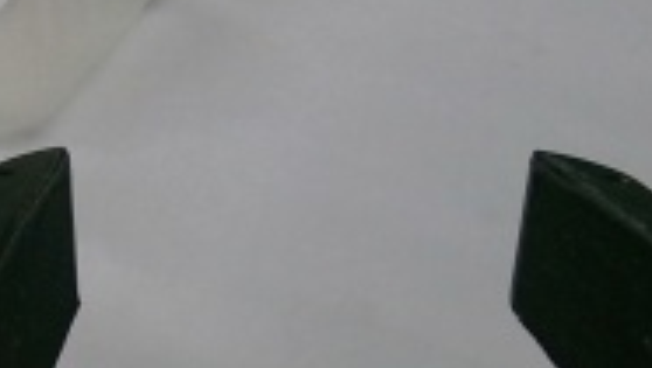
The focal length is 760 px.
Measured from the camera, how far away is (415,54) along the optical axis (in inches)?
11.41

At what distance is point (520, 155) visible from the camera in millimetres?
252

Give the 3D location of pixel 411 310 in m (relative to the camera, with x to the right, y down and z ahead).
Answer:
(0.022, 0.033, 0.207)

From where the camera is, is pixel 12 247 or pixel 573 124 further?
pixel 573 124

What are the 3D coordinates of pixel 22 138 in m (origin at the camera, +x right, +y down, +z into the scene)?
(-0.101, -0.015, 0.242)

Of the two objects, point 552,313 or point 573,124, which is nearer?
point 552,313

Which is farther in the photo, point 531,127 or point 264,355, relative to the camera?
point 531,127

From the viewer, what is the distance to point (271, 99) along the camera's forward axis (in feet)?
0.868

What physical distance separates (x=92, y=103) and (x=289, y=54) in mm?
75

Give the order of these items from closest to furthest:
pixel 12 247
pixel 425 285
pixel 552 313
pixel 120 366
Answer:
1. pixel 12 247
2. pixel 552 313
3. pixel 120 366
4. pixel 425 285

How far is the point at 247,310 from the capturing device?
20.2cm

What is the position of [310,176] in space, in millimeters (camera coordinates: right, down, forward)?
(-6, -2, 240)

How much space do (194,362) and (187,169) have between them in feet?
0.229

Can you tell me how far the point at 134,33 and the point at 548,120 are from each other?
154 mm

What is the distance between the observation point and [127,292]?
0.203 metres

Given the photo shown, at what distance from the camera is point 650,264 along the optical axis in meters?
0.082

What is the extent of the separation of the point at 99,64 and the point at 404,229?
5.04 inches

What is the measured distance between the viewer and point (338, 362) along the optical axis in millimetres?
193

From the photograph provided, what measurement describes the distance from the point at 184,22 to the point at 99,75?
4.4cm

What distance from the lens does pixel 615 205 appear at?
0.090 m

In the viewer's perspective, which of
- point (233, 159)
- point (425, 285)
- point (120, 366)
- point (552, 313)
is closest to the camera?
point (552, 313)

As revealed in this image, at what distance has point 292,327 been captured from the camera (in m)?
0.199

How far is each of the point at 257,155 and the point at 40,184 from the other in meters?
0.156
